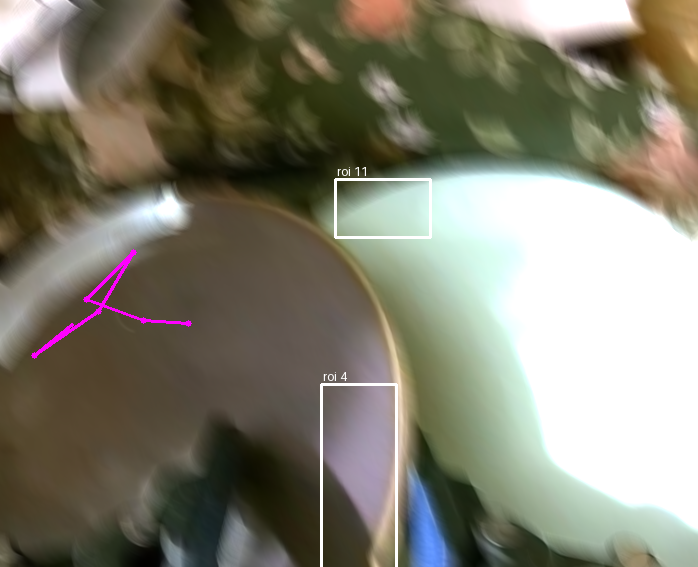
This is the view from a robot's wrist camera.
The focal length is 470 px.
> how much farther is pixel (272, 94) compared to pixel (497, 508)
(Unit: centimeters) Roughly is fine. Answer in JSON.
{"answer_cm": 4}
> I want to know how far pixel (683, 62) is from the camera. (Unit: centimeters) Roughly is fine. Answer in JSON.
{"answer_cm": 18}
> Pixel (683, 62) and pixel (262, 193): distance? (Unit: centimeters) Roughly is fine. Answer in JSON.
{"answer_cm": 22}
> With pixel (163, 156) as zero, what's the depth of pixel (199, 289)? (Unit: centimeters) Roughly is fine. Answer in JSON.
{"answer_cm": -3}
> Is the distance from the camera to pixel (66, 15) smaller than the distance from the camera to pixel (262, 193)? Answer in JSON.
{"answer": true}
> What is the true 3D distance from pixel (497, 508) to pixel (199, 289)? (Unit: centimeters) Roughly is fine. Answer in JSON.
{"answer_cm": 12}
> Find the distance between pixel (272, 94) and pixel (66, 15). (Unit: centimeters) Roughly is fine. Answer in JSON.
{"answer_cm": 8}
